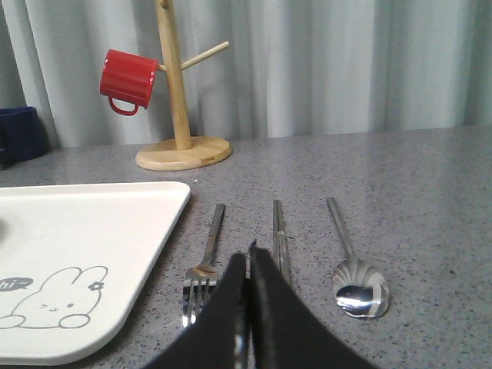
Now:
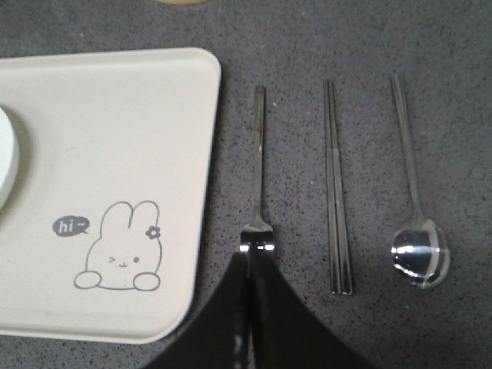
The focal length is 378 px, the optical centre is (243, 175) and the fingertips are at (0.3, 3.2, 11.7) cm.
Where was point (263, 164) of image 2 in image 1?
[216, 243]
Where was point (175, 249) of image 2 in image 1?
[114, 296]
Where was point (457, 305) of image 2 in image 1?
[404, 330]
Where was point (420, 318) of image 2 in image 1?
[367, 342]
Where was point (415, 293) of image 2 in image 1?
[360, 323]
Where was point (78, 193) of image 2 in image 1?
[31, 263]
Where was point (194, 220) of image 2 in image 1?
[140, 276]
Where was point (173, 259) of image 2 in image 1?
[109, 303]
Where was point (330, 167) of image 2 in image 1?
[276, 241]
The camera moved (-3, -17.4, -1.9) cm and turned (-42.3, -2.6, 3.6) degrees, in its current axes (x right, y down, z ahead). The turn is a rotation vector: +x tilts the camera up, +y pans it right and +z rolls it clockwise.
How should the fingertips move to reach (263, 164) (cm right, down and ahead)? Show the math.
Same point in image 1: (216, 243)
Lens distortion: small
With the camera's turn undone = (216, 243) rotated by (42.3, 2.6, -3.6) degrees = (226, -60)
Shift in y = -60 - 164 = -224 px
Pixels from centre = -60 - 175 = -235 px
Depth = (focal length · move down - pixels from centre · move ahead) / shift = (378 · (-17.4) - (-235) · (-1.9)) / (-224) = (-6577.2 - 446.5) / (-224) = -7023.7 / (-224) = 31.4 cm
Right of the camera = (x - centre x) · depth / focal length = (263 - 243) · 31.4 / 378 = 1.7 cm
Down from the camera = (y - centre y) · depth / focal length = (164 - 175) · 31.4 / 378 = -0.9 cm
From the fingertips = (right, down, depth) - fingertips = (1.7, -0.9, 31.4) - (0.3, 3.2, 11.7) = (1.4, -4.1, 19.7) cm
Would the fingertips close on that exact spot? no
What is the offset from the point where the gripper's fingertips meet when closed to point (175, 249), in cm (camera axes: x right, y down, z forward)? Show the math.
Same point in image 1: (114, 296)
Lens distortion: small
With the camera's turn undone = (114, 296) rotated by (42.3, 2.6, -3.6) degrees = (128, 11)
Shift in y = 11 - 249 = -238 px
Pixels from centre = 11 - 175 = -164 px
Depth = (focal length · move down - pixels from centre · move ahead) / shift = (378 · (-17.4) - (-164) · (-1.9)) / (-238) = (-6577.2 - 311.6) / (-238) = -6888.8 / (-238) = 28.9 cm
Right of the camera = (x - centre x) · depth / focal length = (175 - 243) · 28.9 / 378 = -5.2 cm
Down from the camera = (y - centre y) · depth / focal length = (249 - 175) · 28.9 / 378 = 5.7 cm
From the fingertips = (right, down, depth) - fingertips = (-5.2, 5.7, 28.9) - (0.3, 3.2, 11.7) = (-5.5, 2.5, 17.2) cm
Would the fingertips close on that exact spot? no
